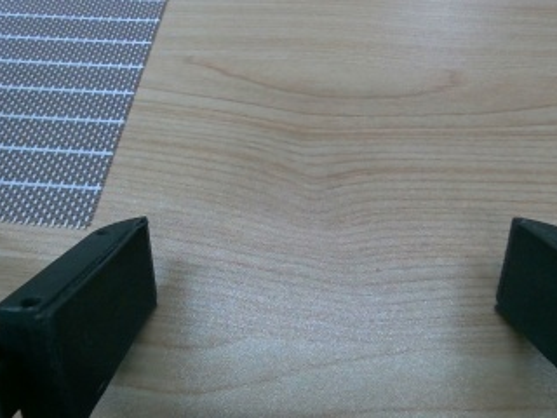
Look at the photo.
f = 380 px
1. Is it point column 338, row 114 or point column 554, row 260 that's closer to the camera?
point column 554, row 260
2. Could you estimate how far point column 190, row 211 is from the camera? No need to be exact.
11cm
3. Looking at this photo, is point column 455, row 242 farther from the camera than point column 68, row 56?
no
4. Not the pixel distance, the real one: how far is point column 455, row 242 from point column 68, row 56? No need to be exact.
15cm
